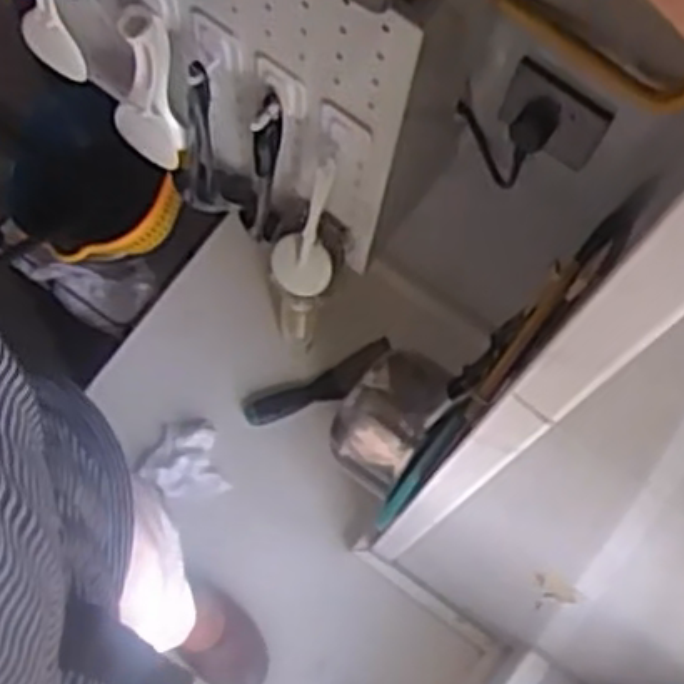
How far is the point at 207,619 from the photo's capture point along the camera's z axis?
1.221 metres

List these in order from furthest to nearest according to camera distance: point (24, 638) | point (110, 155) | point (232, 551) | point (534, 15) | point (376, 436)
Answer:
1. point (110, 155)
2. point (232, 551)
3. point (376, 436)
4. point (534, 15)
5. point (24, 638)

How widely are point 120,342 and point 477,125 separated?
602mm

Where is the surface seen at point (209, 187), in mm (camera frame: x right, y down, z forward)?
(-122, -139, 986)

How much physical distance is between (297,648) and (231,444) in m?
0.271

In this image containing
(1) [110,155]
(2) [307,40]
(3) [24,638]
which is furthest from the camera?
(1) [110,155]

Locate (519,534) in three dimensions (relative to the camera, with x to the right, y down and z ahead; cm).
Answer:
(16.9, 18.5, 101.3)

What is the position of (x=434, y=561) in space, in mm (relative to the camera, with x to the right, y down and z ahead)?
(108, 256, 1225)

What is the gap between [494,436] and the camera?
2.060 feet

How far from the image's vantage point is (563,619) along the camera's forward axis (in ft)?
3.493

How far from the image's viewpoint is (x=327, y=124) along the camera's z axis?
0.815 meters

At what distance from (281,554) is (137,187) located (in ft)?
1.816

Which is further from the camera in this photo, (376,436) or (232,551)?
(232,551)

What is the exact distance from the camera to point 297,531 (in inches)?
52.09

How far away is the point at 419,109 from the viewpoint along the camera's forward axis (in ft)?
3.349

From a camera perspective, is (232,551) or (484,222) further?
(232,551)

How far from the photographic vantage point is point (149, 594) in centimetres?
60.8

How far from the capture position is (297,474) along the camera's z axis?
4.385 feet

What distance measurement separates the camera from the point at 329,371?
4.447 ft

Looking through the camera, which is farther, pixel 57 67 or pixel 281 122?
pixel 57 67

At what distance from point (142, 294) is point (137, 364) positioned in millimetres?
99

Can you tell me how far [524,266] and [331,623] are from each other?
0.501 meters

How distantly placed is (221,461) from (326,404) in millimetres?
152
